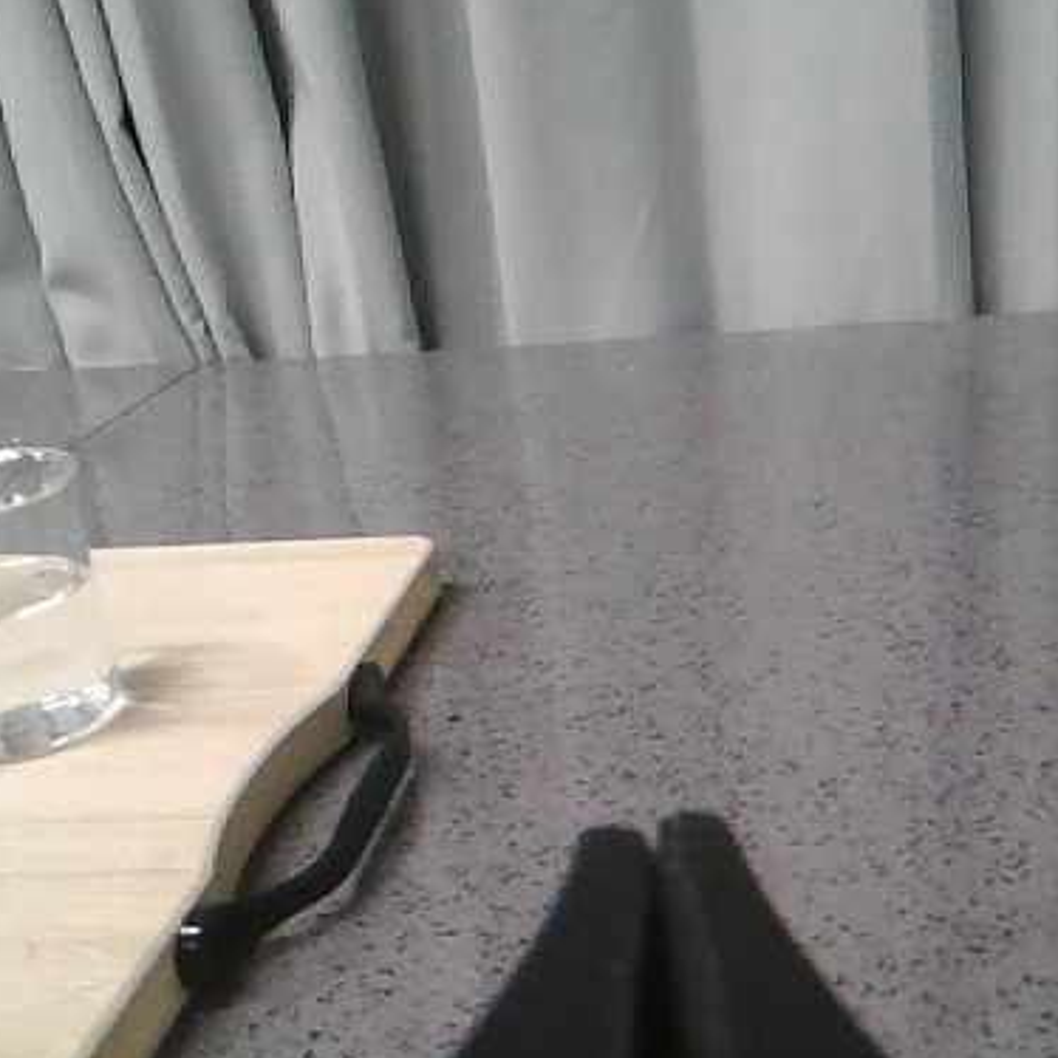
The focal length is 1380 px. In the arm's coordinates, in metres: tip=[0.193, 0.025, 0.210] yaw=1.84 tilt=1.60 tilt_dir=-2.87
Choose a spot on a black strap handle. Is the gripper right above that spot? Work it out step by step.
Black strap handle: at (219, 934)
Going straight down, the gripper lands: below the image
Offset right in the image ≈ -0.090 m
Offset up in the image ≈ 0.117 m
Image right, in the arm's axes = (cos(yaw), sin(yaw)) = (cos(1.84), sin(1.84)) = (-0.266, 0.964)
Image up, in the arm's axes = (-sin(yaw), cos(yaw)) = (-0.964, -0.266)
Move = offset right × image right + offset up × image up = -0.090 × (-0.266, 0.964) + 0.117 × (-0.964, -0.266) = (-0.089, -0.118) m
New position = tip + move = (0.193, 0.025) + (-0.089, -0.118) = (0.104, -0.093) m
Distance to move = √((-0.089)² + (-0.118)²) = 0.148 m
Lined up (within 0.02 m)? 0.148 ≥ 0.02, so no
